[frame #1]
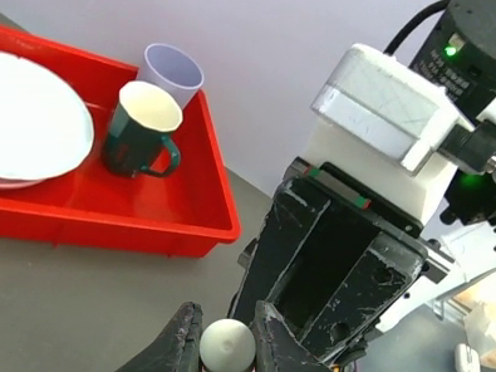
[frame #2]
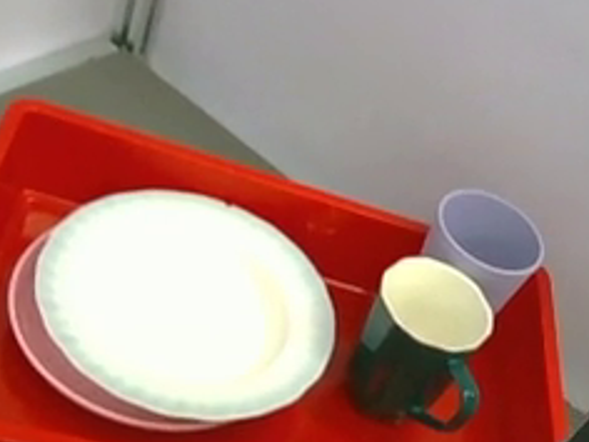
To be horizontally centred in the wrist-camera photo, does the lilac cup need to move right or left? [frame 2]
left
